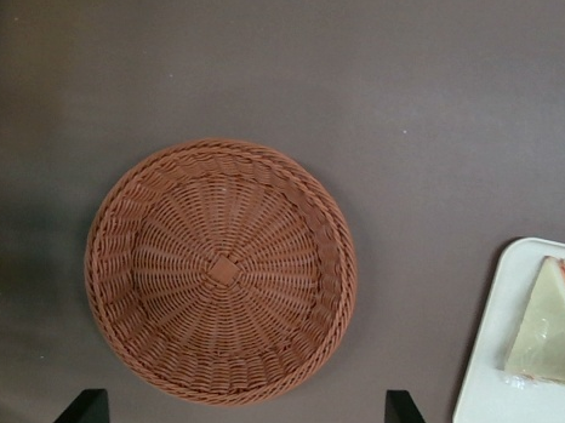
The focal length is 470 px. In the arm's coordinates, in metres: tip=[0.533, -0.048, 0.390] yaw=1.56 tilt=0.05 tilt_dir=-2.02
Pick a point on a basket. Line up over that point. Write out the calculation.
Basket: pixel (222, 252)
Spot straight below the gripper: (288, 244)
Offset right in the picture ≈ -0.075 m
Offset up in the picture ≈ -0.009 m
Picture right, in the arm's axes = (cos(yaw), sin(yaw)) = (cos(1.56), sin(1.56)) = (0.011, 1.000)
Picture up, in the arm's axes = (-sin(yaw), cos(yaw)) = (-1.000, 0.011)
Move = offset right · picture right + offset up · picture up = -0.075 · (0.011, 1.000) + (-0.009) · (-1.000, 0.011) = (0.008, -0.075) m
New position = tip + move = (0.533, -0.048) + (0.008, -0.075) = (0.541, -0.123) m
Length of the move = √(0.008² + (-0.075)²) = 0.075 m
Already lined up (within 0.02 m)? 0.075 ≥ 0.02, so no
